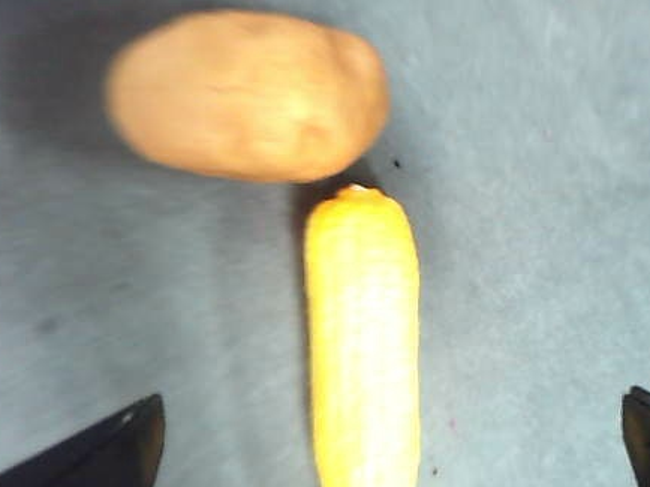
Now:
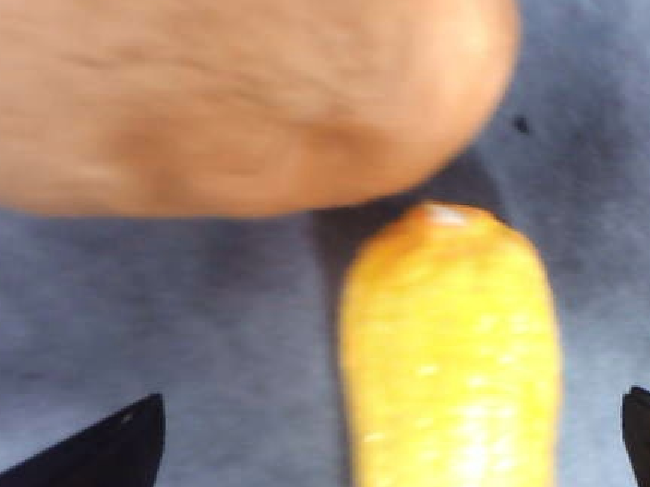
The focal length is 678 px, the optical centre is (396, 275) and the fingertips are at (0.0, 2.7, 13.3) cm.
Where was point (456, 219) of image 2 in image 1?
[363, 189]
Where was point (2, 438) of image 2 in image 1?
[97, 325]
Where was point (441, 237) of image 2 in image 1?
[356, 196]
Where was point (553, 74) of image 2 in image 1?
[412, 138]
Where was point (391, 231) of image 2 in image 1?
[330, 197]
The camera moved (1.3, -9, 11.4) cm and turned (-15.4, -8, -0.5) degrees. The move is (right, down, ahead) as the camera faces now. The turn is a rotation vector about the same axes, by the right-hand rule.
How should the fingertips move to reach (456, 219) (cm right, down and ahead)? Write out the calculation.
Same point in image 1: (363, 189)
Lens distortion: small
With the camera's turn undone = (363, 189) rotated by (15.4, 8, 0.5) degrees = (461, -8)
Shift in y = -8 − 219 = -227 px
Pixels from centre = -8 − 275 = -283 px
Depth = (focal length × move down − pixels from centre × move ahead) / shift = (678 × (-9) − (-283) × 11.4) / (-227) = (-6102 − (-3226.2)) / (-227) = -2875.8 / (-227) = 12.7 cm
Right of the camera = (x − centre x) × depth / focal length = (456 − 396) × 12.7 / 678 = 1.1 cm
Down from the camera = (y − centre y) × depth / focal length = (219 − 275) × 12.7 / 678 = -1.0 cm
Offset = (right, down, depth) − fingertips = (1.1, -1.0, 12.7) − (0.0, 2.7, 13.3) = (1.1, -3.7, -0.6) cm
Between the fingers? no
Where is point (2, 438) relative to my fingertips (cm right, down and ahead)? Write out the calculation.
Same point in image 1: (97, 325)
Lens distortion: small
With the camera's turn undone = (97, 325) rotated by (15.4, 8, 0.5) degrees = (201, 141)
Shift in y = 141 − 438 = -297 px
Pixels from centre = 141 − 275 = -134 px
Depth = (focal length × move down − pixels from centre × move ahead) / shift = (678 × (-9) − (-134) × 11.4) / (-297) = (-6102 − (-1527.6)) / (-297) = -4574.4 / (-297) = 15.4 cm
Right of the camera = (x − centre x) × depth / focal length = (2 − 396) × 15.4 / 678 = -8.9 cm
Down from the camera = (y − centre y) × depth / focal length = (438 − 275) × 15.4 / 678 = 3.7 cm
Offset = (right, down, depth) − fingertips = (-8.9, 3.7, 15.4) − (0.0, 2.7, 13.3) = (-8.9, 1.0, 2.1) cm
Between the fingers? no
